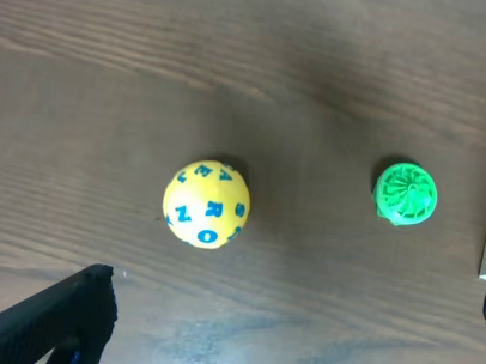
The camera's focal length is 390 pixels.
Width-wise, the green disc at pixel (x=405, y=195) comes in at 52 mm.
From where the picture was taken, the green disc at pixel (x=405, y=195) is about 322 mm away.
